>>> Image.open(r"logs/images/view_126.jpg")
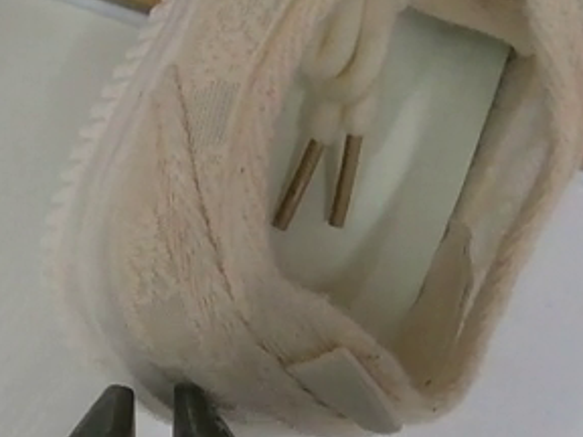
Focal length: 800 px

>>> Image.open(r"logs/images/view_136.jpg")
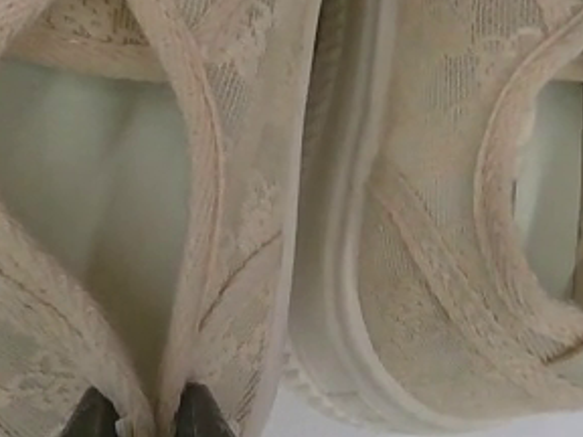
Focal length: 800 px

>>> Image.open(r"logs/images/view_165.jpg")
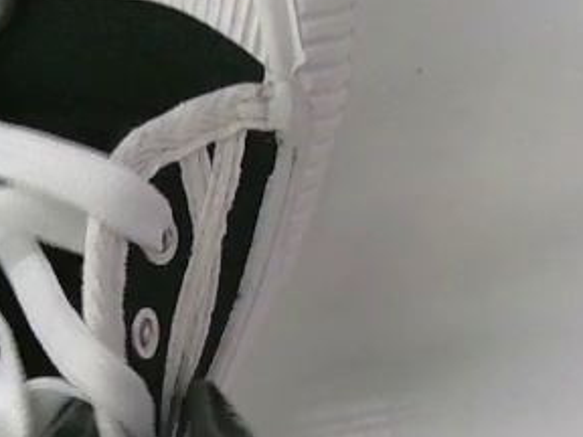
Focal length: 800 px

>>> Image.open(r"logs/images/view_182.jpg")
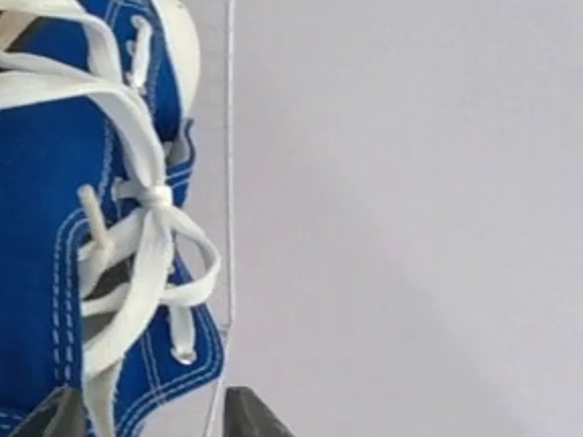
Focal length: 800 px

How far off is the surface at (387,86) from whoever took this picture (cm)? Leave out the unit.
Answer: 45.8
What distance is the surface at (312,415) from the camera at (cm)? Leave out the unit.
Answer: 53.5
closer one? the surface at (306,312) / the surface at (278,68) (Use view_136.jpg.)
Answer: surface at (278,68)
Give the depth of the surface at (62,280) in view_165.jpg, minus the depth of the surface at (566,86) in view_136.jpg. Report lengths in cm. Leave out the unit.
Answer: -9.1
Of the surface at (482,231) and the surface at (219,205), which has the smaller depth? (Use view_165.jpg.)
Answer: surface at (219,205)
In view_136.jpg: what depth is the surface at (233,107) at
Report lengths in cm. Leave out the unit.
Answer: 14.8
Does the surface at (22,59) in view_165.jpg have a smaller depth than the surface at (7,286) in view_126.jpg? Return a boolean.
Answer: true
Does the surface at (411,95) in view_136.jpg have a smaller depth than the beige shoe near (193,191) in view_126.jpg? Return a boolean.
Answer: false
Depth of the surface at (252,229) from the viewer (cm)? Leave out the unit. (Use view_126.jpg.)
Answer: 12.8
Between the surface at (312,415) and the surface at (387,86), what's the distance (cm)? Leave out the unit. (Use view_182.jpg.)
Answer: 22.3
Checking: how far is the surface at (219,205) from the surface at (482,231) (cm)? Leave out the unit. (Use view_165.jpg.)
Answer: 16.0
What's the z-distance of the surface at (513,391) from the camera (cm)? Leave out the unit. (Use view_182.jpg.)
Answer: 51.8
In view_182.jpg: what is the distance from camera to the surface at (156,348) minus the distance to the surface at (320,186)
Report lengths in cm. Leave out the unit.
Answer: -21.5
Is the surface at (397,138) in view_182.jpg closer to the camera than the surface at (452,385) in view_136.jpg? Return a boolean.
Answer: false
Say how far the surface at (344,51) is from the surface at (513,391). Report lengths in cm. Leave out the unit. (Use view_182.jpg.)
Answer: 23.8
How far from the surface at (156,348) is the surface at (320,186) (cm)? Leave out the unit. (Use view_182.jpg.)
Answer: 23.3
